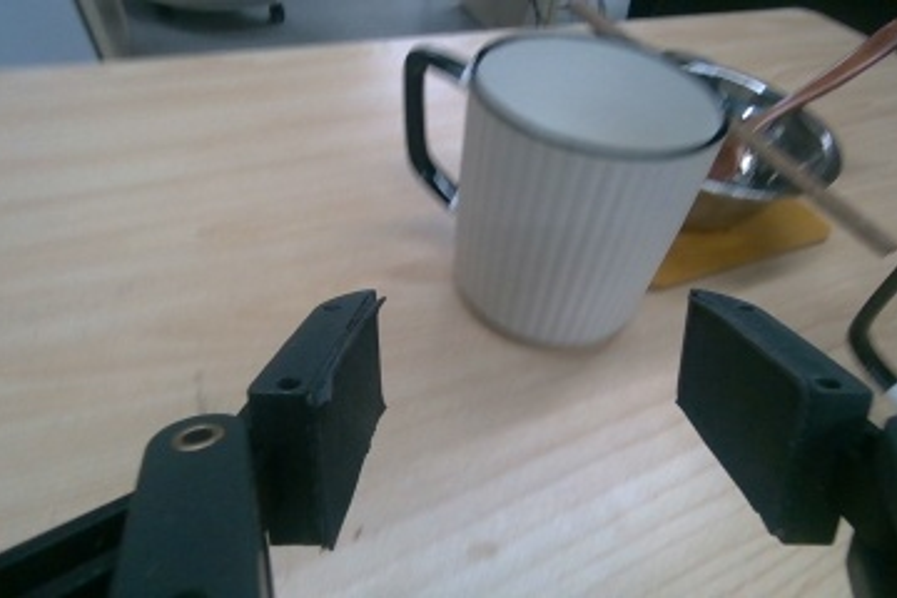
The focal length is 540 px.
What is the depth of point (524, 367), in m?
0.220
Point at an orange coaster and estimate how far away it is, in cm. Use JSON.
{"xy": [786, 227], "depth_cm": 30.1}
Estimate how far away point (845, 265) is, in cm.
29.0
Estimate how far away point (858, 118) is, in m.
0.416
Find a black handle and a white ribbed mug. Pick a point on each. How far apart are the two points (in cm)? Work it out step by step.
Black handle: pixel (422, 56), depth: about 21.4 cm
White ribbed mug: pixel (594, 128), depth: about 17.8 cm
Offset in the image plane: about 7.3 cm
Depth offset = 21.4 - 17.8 = 3.6 cm
Straight-line distance = sqrt(offset in the image plane^2 + depth offset^2) = sqrt(7.3^2 + 3.6^2) = 8.1 cm
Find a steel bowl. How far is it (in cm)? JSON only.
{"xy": [733, 198], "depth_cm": 24.1}
